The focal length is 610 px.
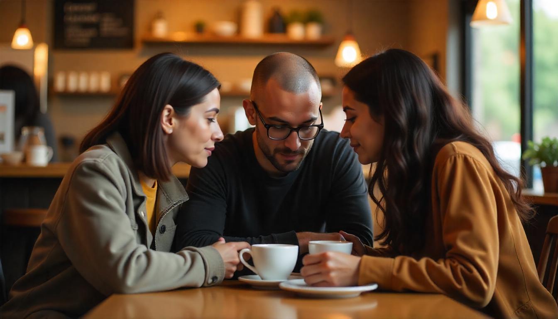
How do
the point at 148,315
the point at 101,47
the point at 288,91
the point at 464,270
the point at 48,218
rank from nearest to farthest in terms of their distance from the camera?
1. the point at 148,315
2. the point at 464,270
3. the point at 48,218
4. the point at 288,91
5. the point at 101,47

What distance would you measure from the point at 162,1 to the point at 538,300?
17.7 ft

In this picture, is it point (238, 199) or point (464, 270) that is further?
point (238, 199)

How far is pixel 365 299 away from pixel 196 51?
5.29 meters

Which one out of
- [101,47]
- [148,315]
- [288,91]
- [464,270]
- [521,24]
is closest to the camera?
[148,315]

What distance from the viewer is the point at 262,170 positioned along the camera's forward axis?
2045mm

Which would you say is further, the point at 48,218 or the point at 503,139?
the point at 503,139

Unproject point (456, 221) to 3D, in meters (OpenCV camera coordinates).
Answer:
(0.35, 0.12, 1.21)

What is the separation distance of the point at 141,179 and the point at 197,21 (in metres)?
4.70

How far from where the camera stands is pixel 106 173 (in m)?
1.32

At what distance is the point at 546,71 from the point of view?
12.6 ft

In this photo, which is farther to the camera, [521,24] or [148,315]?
[521,24]

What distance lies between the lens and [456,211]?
1219 millimetres

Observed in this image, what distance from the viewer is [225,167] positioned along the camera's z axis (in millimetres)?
2016

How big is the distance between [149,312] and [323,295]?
320 millimetres

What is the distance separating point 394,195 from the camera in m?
1.39

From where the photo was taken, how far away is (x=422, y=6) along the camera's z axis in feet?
19.1

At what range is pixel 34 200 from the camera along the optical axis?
3439 millimetres

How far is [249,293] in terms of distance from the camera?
1.21 m

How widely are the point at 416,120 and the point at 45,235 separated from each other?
0.90 meters

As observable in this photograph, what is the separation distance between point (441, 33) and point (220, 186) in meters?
3.85

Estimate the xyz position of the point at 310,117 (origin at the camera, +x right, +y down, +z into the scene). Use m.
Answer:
(0.10, -0.13, 1.92)

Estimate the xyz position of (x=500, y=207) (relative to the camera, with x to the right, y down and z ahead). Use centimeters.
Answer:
(48, 10, 131)
